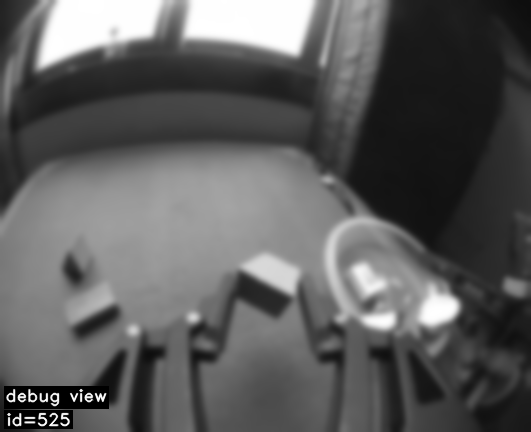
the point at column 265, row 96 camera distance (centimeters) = 48.9
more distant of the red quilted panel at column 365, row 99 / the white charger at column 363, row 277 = red quilted panel
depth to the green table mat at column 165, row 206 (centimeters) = 26.6
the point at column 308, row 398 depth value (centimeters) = 12.8
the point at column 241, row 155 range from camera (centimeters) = 44.0
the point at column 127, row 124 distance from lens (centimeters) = 39.3
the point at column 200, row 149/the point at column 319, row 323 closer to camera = point at column 319, row 323
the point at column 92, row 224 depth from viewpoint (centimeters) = 20.6
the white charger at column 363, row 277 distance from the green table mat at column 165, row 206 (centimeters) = 27.7
